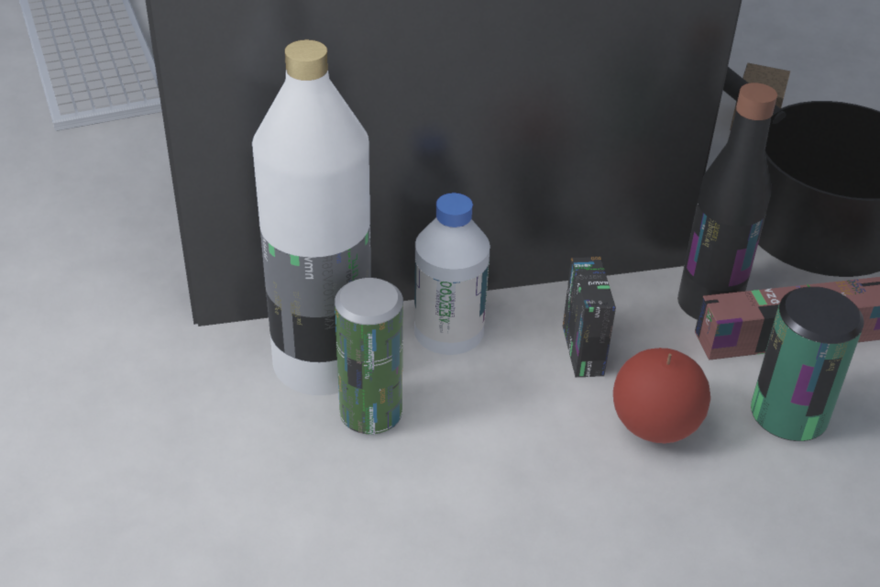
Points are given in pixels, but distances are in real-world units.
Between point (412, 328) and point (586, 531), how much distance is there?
0.871ft

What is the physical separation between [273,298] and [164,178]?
1.127ft

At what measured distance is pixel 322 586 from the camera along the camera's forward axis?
0.89 m

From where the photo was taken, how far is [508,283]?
1141mm

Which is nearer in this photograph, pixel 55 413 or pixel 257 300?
pixel 55 413

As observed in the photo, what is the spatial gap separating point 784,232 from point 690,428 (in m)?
0.29

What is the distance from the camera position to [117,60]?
1.40 metres

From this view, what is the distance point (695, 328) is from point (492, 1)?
364 millimetres

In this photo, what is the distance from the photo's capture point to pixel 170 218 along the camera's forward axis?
47.67 inches

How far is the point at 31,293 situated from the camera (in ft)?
3.68

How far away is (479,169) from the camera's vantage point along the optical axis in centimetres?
104.4

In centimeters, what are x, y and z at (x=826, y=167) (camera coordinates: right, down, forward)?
(41.2, -13.4, 127.9)

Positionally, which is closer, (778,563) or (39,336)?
(778,563)

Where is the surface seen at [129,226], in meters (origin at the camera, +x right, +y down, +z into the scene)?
(-0.311, -0.067, 1.200)

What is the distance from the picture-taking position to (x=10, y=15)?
1511mm

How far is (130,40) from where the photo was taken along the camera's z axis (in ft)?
4.72

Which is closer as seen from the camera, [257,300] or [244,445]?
[244,445]
